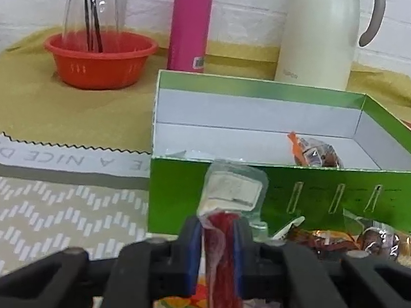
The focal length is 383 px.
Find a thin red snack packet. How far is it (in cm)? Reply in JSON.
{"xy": [223, 268], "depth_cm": 12.4}
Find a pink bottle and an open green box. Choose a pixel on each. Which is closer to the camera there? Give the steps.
Pink bottle: pixel (191, 16), depth ≈ 58.4 cm
Open green box: pixel (299, 202), depth ≈ 28.8 cm
Depths: 28.8 < 58.4
Answer: open green box
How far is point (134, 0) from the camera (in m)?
0.64
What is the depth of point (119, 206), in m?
0.31
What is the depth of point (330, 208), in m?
0.30
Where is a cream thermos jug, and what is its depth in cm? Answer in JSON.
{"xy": [324, 22], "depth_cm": 58.1}
